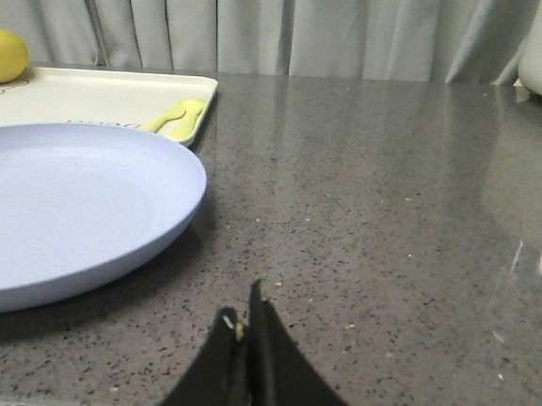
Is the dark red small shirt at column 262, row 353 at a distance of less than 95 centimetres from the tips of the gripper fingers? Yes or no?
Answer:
I don't see a dark red small shirt.
